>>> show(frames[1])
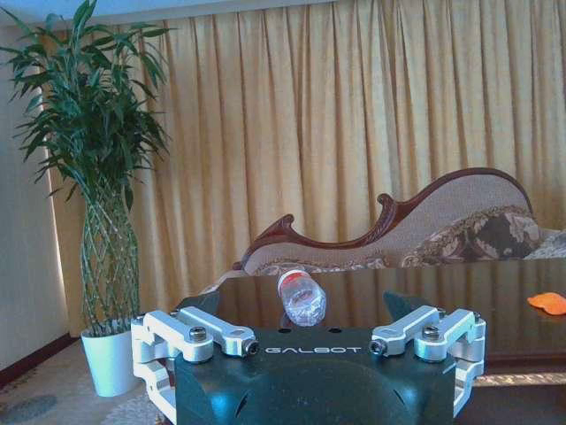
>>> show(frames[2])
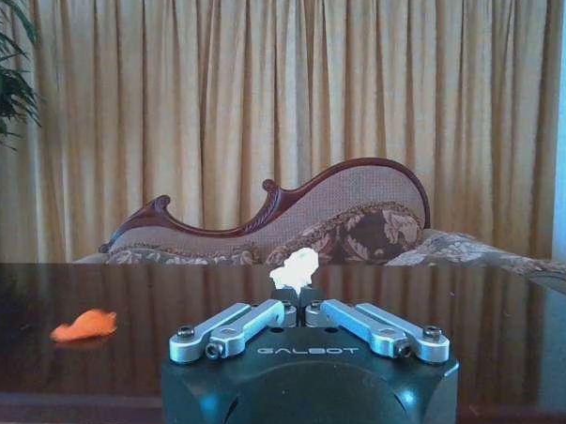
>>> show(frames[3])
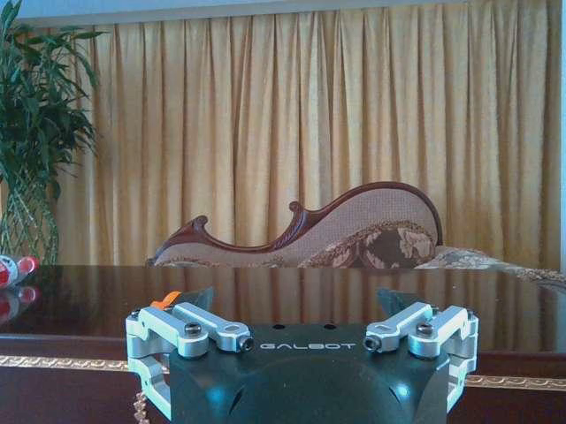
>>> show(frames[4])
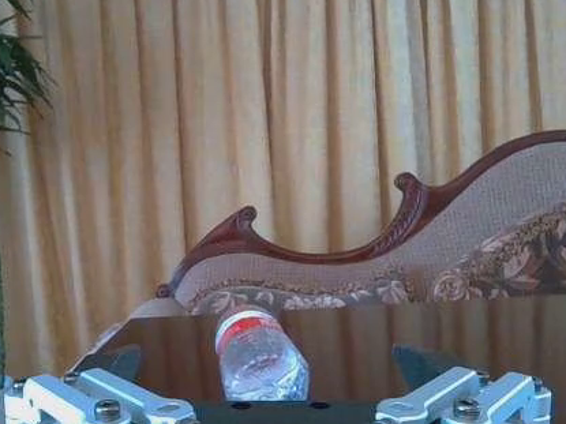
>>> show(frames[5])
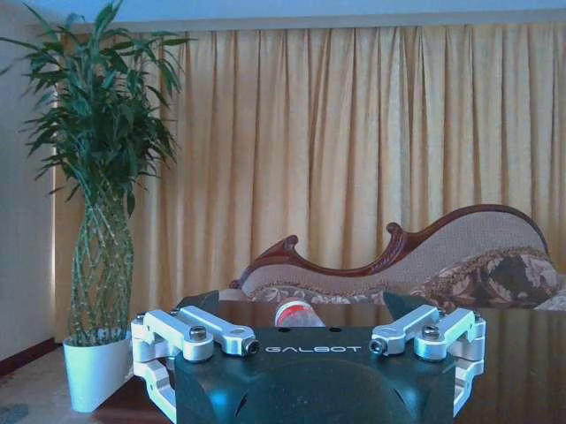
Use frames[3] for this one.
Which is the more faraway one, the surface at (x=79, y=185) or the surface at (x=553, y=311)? It's the surface at (x=79, y=185).
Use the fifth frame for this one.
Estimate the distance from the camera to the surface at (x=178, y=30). Depth: 2.48 m.
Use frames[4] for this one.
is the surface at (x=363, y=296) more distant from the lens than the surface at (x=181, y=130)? Nope.
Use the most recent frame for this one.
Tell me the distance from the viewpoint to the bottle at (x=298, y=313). I'd estimate 0.47 m.
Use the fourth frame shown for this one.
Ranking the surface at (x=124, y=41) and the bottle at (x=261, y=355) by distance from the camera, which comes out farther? The surface at (x=124, y=41).
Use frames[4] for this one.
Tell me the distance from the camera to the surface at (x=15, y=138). Maybe 2.36 m.
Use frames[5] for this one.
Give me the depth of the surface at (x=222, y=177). I'd say 2.52 m.
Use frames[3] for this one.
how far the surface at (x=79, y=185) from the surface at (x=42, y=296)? Close to 2.41 m.
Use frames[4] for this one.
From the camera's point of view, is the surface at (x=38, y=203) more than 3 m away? Nope.
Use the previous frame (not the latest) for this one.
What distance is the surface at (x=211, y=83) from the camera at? 2.40 m from the camera.
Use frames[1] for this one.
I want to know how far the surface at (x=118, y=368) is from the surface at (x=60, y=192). Looks like 1.40 m.
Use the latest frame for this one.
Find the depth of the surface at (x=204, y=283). Its depth is about 2.53 m.
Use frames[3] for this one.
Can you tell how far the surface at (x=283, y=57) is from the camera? It's roughly 2.52 m from the lens.
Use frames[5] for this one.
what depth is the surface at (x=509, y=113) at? I'd estimate 2.41 m.
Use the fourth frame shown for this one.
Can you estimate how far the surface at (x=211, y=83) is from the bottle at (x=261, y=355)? Close to 2.14 m.
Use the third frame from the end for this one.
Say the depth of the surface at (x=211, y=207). Around 2.62 m.
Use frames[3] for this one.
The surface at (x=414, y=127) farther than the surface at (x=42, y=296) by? Looks like 1.88 m.
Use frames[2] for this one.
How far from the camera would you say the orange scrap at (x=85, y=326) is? The camera is 0.40 m from the orange scrap at (x=85, y=326).
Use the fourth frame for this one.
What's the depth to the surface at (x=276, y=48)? Its depth is about 2.40 m.
